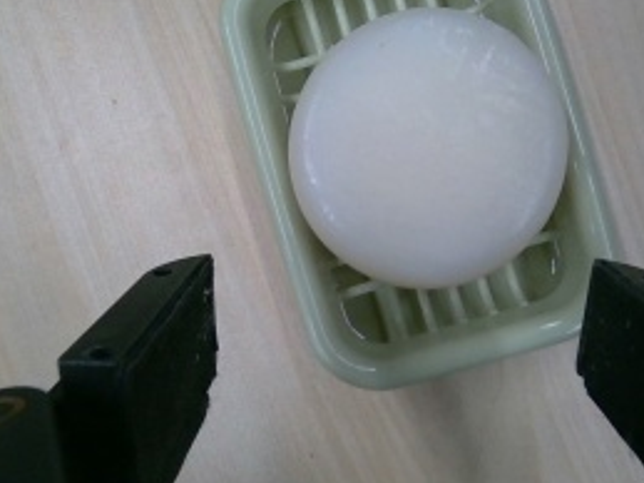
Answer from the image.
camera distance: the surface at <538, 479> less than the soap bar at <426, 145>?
No
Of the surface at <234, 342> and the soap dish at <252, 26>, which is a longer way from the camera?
The surface at <234, 342>
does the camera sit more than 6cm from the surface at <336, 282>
Yes
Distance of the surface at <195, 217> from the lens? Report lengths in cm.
17.9cm
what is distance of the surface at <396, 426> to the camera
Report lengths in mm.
174mm
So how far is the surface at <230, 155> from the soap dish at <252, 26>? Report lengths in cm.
4.4cm
